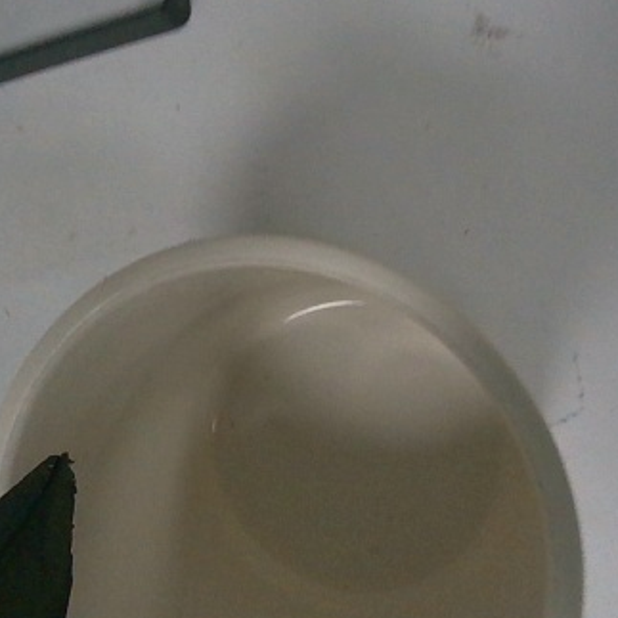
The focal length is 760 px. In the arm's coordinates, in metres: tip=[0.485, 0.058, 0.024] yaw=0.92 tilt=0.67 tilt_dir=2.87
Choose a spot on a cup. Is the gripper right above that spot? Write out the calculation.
Cup: at (326, 536)
Going straight down, the gripper lands at: (427, 411)
Offset right in the picture: about -0.027 m
Offset up in the picture: about -0.033 m
Picture right, in the arm's axes = (cos(yaw), sin(yaw)) = (cos(0.92), sin(0.92)) = (0.606, 0.796)
Picture up, in the arm's axes = (-sin(yaw), cos(yaw)) = (-0.796, 0.606)
Move = offset right * picture right + offset up * picture up = -0.027 * (0.606, 0.796) + (-0.033) * (-0.796, 0.606) = (0.010, -0.041) m
Goal = tip + move = (0.485, 0.058) + (0.010, -0.041) = (0.495, 0.017) m
Length of the move = sqrt(0.010^2 + (-0.041)^2) = 0.042 m
Lined up (within 0.02 m)? 0.042 >= 0.02, so no
